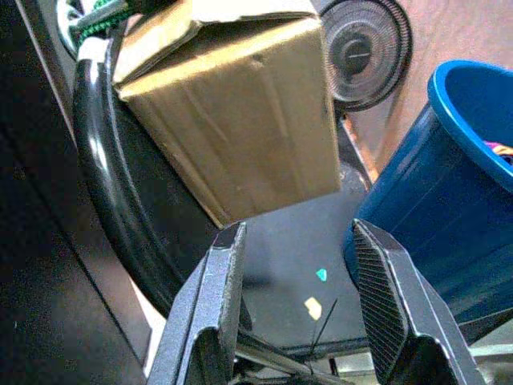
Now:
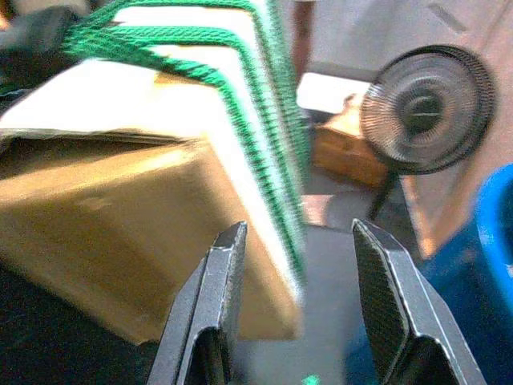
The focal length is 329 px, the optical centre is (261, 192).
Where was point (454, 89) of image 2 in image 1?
[378, 30]
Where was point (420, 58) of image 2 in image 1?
[348, 4]
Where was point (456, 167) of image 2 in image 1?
[388, 99]
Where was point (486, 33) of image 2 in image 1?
out of view
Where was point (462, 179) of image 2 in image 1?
[395, 109]
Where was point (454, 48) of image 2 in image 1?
out of view
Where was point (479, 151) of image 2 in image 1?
[405, 83]
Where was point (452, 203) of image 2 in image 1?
[390, 131]
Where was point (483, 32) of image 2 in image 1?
out of view
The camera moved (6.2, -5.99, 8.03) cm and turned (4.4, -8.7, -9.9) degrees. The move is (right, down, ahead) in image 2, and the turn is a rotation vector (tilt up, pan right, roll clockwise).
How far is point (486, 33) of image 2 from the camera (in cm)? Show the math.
Match in image 1: out of view, so can't triangulate
Estimated depth ~ 90.2 cm
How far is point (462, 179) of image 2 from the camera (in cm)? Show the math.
Match in image 1: (395, 109)
Lens distortion: small
Corrected for the turn = (395, 109) rotated by (-4.4, 8.7, 9.9) degrees = (466, 160)
Parallax in y = 160 - 179 = -19 px
Pixels from centre = 160 - 192 = -32 px
Depth = (focal length * move down - pixels from centre * move ahead) / parallax = (329 * (-5.99) - (-32) * 8.03) / (-19) = (-1970.71 - (-256.96)) / (-19) = -1713.75 / (-19) = 90.2 cm
